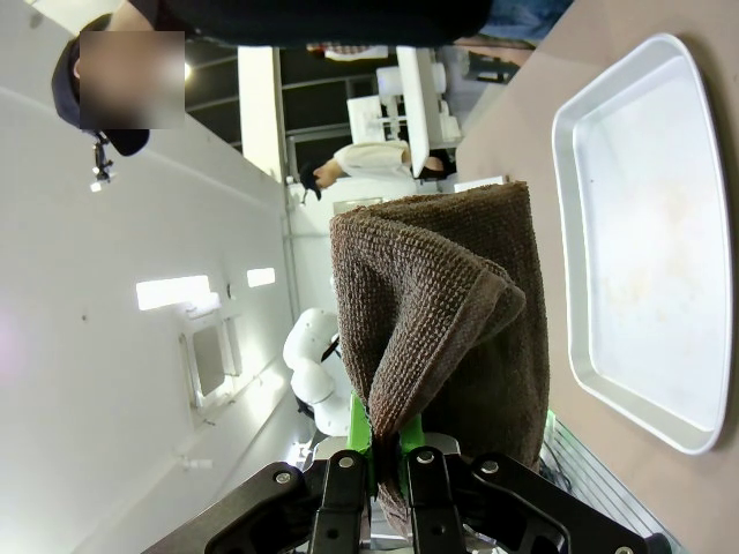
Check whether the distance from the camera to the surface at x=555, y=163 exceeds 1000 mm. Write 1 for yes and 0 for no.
0
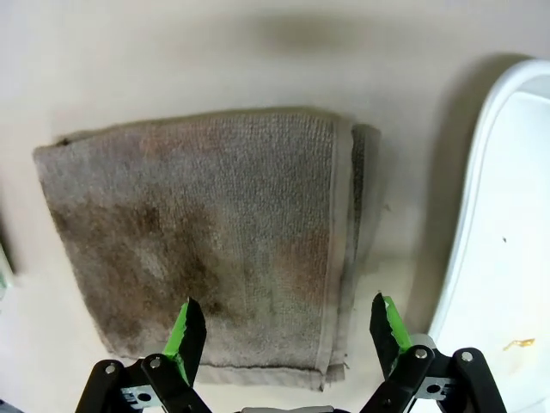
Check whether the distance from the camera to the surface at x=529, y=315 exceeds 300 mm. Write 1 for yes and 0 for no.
0
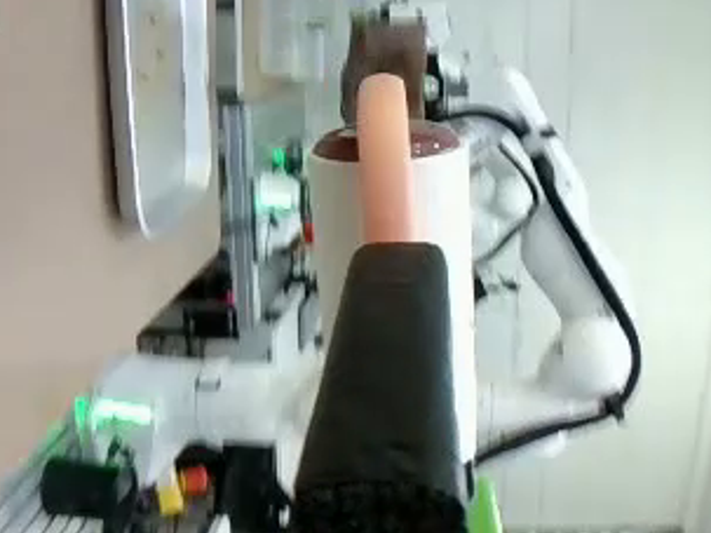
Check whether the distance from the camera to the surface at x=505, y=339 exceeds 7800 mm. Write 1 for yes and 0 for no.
0
